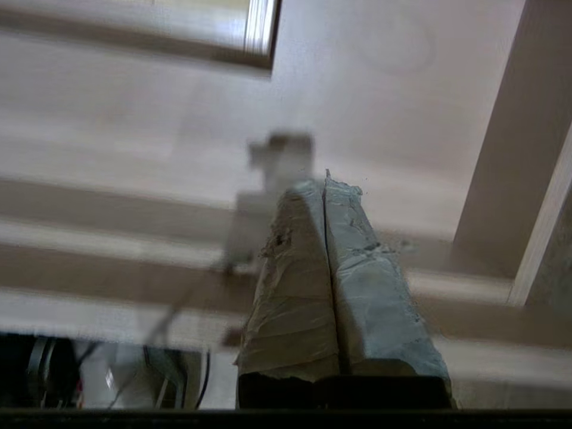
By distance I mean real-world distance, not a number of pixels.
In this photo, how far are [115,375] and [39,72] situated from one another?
1.260ft

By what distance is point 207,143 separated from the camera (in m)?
0.42

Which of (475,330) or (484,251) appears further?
(484,251)

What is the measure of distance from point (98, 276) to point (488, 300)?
1.131 feet

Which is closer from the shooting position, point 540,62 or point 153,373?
point 540,62

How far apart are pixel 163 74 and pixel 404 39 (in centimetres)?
25.3

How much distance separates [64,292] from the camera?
273mm

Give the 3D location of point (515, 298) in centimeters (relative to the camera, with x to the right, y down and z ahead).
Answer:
(21.6, 8.0, 35.7)

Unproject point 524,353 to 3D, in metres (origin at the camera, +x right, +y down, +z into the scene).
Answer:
(0.182, 0.106, 0.289)

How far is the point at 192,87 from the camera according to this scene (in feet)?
1.32

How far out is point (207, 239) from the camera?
1.179 ft

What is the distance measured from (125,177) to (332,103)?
242 mm

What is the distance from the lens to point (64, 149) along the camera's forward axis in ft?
1.36

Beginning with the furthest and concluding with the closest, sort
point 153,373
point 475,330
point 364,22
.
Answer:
point 153,373 → point 364,22 → point 475,330

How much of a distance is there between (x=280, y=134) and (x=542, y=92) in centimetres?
25.3

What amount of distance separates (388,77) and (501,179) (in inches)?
6.25

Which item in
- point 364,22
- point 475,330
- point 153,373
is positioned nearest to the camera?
point 475,330

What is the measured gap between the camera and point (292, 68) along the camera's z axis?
400 mm

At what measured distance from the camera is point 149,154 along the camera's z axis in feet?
1.38

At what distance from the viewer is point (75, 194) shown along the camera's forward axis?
0.41 metres

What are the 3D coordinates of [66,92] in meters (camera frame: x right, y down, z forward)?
(-0.228, -0.127, 0.396)

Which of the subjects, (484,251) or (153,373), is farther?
(153,373)

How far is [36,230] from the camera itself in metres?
0.33
